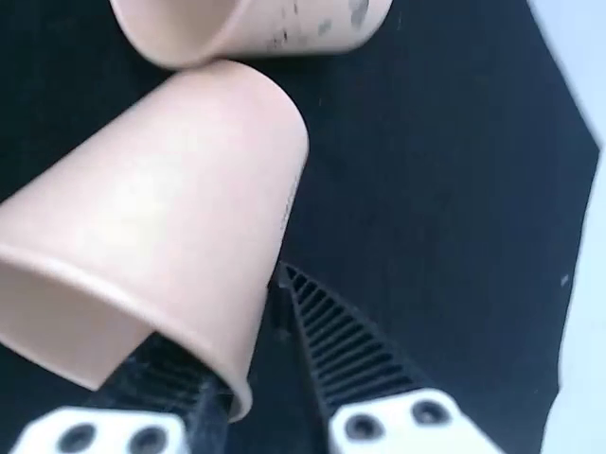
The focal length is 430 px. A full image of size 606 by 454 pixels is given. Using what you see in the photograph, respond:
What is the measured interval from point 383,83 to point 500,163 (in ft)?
0.497

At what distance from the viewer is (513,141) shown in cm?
36.1

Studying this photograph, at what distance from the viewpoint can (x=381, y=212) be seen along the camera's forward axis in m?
0.255

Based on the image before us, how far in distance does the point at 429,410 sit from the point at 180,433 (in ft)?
0.151

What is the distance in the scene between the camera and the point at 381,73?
250 millimetres

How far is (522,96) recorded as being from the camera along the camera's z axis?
0.369 m

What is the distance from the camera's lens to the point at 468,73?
31.1cm

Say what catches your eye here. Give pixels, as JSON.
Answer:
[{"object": "plain tan paper cup", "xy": [162, 209]}, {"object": "speckled tan paper cup", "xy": [257, 28]}]

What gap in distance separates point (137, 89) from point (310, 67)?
8.8 cm

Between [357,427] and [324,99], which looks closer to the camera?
[357,427]

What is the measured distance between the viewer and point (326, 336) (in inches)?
3.98

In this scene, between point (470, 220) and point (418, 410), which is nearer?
point (418, 410)

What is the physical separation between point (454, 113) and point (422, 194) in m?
0.067

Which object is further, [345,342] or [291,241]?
[291,241]

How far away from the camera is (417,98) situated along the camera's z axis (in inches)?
10.74

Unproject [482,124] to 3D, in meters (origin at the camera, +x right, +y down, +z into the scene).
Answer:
(0.140, -0.073, 0.326)

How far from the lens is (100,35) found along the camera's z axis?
15.4 centimetres

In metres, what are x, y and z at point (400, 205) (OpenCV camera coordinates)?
(0.064, -0.009, 0.267)
